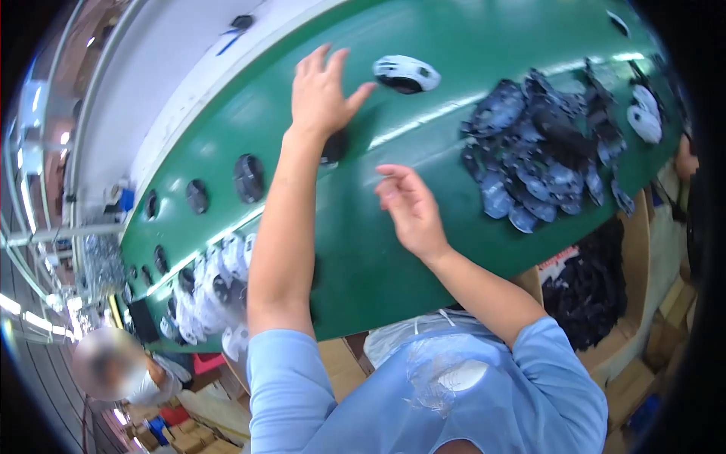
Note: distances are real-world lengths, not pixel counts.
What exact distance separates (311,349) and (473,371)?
0.736 feet

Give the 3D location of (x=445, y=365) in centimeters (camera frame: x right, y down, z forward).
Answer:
(15.4, 22.7, 30.7)

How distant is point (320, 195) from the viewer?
0.417m

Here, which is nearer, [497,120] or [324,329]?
[497,120]

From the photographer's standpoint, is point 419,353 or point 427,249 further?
point 419,353

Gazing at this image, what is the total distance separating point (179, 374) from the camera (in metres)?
1.007

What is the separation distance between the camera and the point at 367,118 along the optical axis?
389 mm

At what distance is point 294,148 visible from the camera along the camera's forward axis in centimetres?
28.7

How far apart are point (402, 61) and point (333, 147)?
0.209 meters

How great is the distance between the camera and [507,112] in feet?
0.920

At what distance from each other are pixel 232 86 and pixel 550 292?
105.2 cm

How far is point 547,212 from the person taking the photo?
269 mm

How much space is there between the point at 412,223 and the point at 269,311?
0.688 feet

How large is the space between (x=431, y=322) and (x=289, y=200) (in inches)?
14.09

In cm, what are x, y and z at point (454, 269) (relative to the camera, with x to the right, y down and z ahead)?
(15.0, 6.2, 30.8)

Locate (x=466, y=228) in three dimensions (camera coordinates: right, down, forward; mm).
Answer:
(190, 3, 346)

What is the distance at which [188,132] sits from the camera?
567 millimetres

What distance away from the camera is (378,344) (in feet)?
1.620

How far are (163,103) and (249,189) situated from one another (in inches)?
29.76

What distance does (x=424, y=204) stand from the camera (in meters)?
0.289
